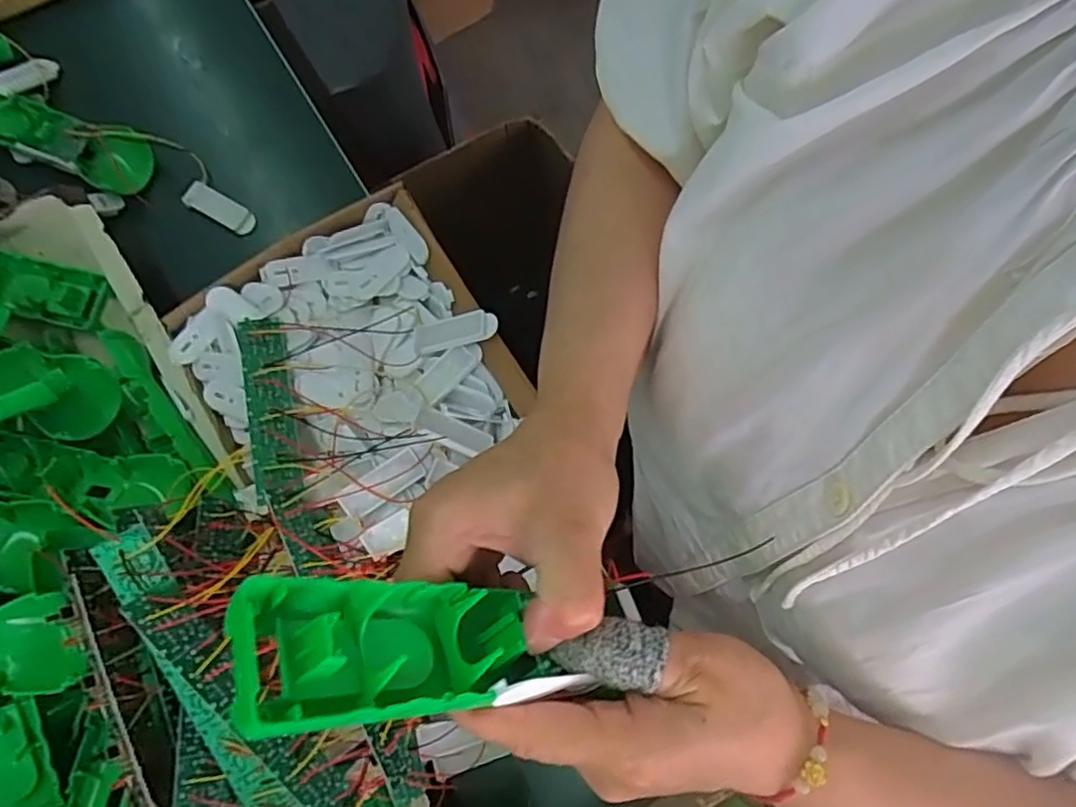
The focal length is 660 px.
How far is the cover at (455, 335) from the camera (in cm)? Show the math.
Opposite edges: (414, 343), (497, 321)
True size: about 5.8 cm
Apparent size = sqrt((497 - 414)^2 + (343 - 321)^2) = 86 px
Distance from the camera = focal length * true size / apparent size = 660 * 5.8 / 86 = 44.5 cm
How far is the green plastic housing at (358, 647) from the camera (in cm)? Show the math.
Opposite edges: (232, 653), (527, 653)
True size: about 9.2 cm
Apparent size = 527 - 232 = 295 px
Distance from the camera = focal length * true size / apparent size = 660 * 9.2 / 295 = 20.6 cm
